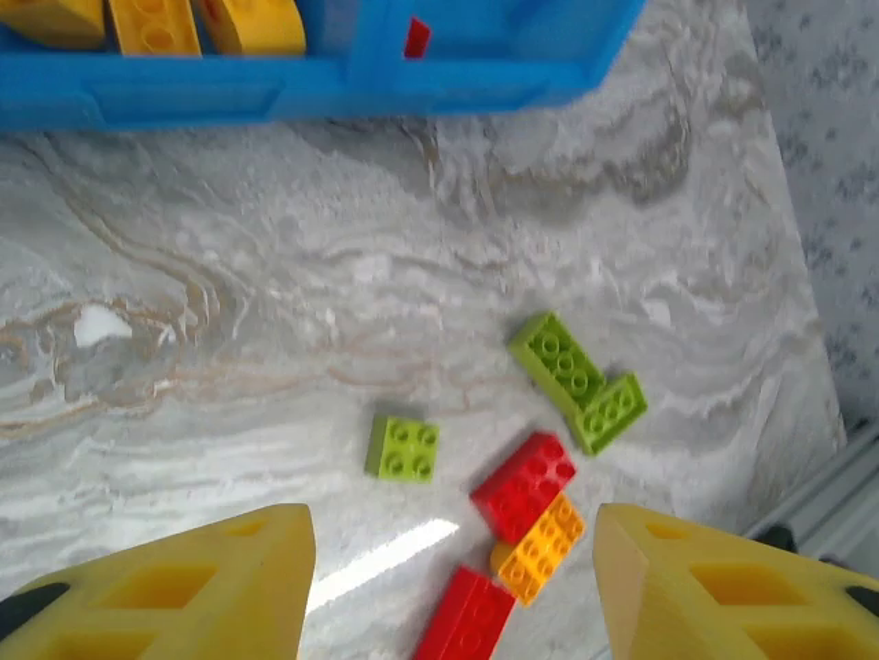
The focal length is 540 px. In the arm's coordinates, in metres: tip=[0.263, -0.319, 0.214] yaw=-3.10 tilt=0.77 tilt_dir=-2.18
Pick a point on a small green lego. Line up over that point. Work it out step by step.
Small green lego: at (621, 402)
Spot straight below the gripper: (250, 452)
Gap right in the image ≈ 0.240 m
Gap up in the image ≈ 0.025 m
Image right, in the arm's axes = (cos(yaw), sin(yaw)) = (cos(-3.10), sin(-3.10)) = (-0.999, -0.042)
Image up, in the arm's axes = (-sin(yaw), cos(yaw)) = (0.042, -0.999)
Move = gap right × image right + gap up × image up = 0.240 × (-0.999, -0.042) + 0.025 × (0.042, -0.999) = (-0.239, -0.035) m
Target = tip + move = (0.263, -0.319) + (-0.239, -0.035) = (0.024, -0.354) m
Distance to move = √((-0.239)² + (-0.035)²) = 0.242 m
Lined up before the move (within 0.02 m)? 0.242 ≥ 0.02, so no
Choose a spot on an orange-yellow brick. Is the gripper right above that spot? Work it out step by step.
Orange-yellow brick: at (523, 567)
Spot straight below the gripper: (250, 452)
Gap right in the image ≈ 0.152 m
Gap up in the image ≈ -0.070 m
Image right, in the arm's axes = (cos(yaw), sin(yaw)) = (cos(-3.10), sin(-3.10)) = (-0.999, -0.042)
Image up, in the arm's axes = (-sin(yaw), cos(yaw)) = (0.042, -0.999)
Move = gap right × image right + gap up × image up = 0.152 × (-0.999, -0.042) + (-0.070) × (0.042, -0.999) = (-0.155, 0.064) m
Target = tip + move = (0.263, -0.319) + (-0.155, 0.064) = (0.108, -0.255) m
Distance to move = √((-0.155)² + 0.064²) = 0.168 m
Lined up (within 0.02 m)? 0.168 ≥ 0.02, so no
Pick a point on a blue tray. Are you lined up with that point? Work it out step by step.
Blue tray: at (566, 33)
Spot straight below the gripper: (250, 452)
Gap right in the image ≈ 0.158 m
Gap up in the image ≈ 0.242 m
Image right, in the arm's axes = (cos(yaw), sin(yaw)) = (cos(-3.10), sin(-3.10)) = (-0.999, -0.042)
Image up, in the arm's axes = (-sin(yaw), cos(yaw)) = (0.042, -0.999)
Move = gap right × image right + gap up × image up = 0.158 × (-0.999, -0.042) + 0.242 × (0.042, -0.999) = (-0.148, -0.248) m
Target = tip + move = (0.263, -0.319) + (-0.148, -0.248) = (0.115, -0.567) m
Distance to move = √((-0.148)² + (-0.248)²) = 0.289 m
Lined up (within 0.02 m)? 0.289 ≥ 0.02, so no
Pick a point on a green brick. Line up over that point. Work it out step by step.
Green brick: at (401, 454)
Spot straight below the gripper: (250, 452)
Gap right in the image ≈ 0.073 m
Gap up in the image ≈ -0.002 m
Image right, in the arm's axes = (cos(yaw), sin(yaw)) = (cos(-3.10), sin(-3.10)) = (-0.999, -0.042)
Image up, in the arm's axes = (-sin(yaw), cos(yaw)) = (0.042, -0.999)
Move = gap right × image right + gap up × image up = 0.073 × (-0.999, -0.042) + (-0.002) × (0.042, -0.999) = (-0.073, -0.001) m
Target = tip + move = (0.263, -0.319) + (-0.073, -0.001) = (0.190, -0.320) m
Distance to move = √((-0.073)² + (-0.001)²) = 0.073 m
Lined up before the move (within 0.02 m)? 0.073 ≥ 0.02, so no
